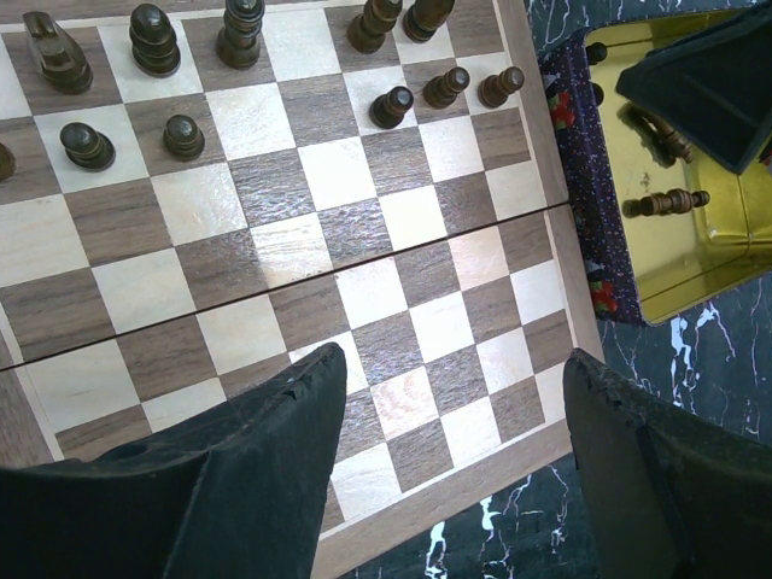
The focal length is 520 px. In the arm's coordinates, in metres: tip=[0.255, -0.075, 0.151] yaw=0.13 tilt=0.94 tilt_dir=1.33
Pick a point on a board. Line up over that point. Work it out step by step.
Board: at (170, 272)
Where the gripper would land: (349, 326)
Gap right in the image ≈ -0.075 m
Gap up in the image ≈ 0.025 m
Image right, in the arm's axes = (cos(yaw), sin(yaw)) = (cos(0.13), sin(0.13)) = (0.992, 0.130)
Image up, in the arm's axes = (-sin(yaw), cos(yaw)) = (-0.130, 0.992)
Move = gap right × image right + gap up × image up = -0.075 × (0.992, 0.130) + 0.025 × (-0.130, 0.992) = (-0.078, 0.015) m
New position = tip + move = (0.255, -0.075) + (-0.078, 0.015) = (0.177, -0.060) m
Distance to move = √((-0.078)² + 0.015²) = 0.079 m
Lined up before the move (within 0.02 m)? 0.079 ≥ 0.02, so no
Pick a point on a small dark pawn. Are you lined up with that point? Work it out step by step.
Small dark pawn: at (88, 145)
Where the gripper would land: (349, 326)
Gap right in the image ≈ -0.099 m
Gap up in the image ≈ 0.068 m
Image right, in the arm's axes = (cos(yaw), sin(yaw)) = (cos(0.13), sin(0.13)) = (0.992, 0.130)
Image up, in the arm's axes = (-sin(yaw), cos(yaw)) = (-0.130, 0.992)
Move = gap right × image right + gap up × image up = -0.099 × (0.992, 0.130) + 0.068 × (-0.130, 0.992) = (-0.107, 0.055) m
New position = tip + move = (0.255, -0.075) + (-0.107, 0.055) = (0.148, -0.020) m
Distance to move = √((-0.107)² + 0.055²) = 0.120 m
Lined up (within 0.02 m)? 0.120 ≥ 0.02, so no
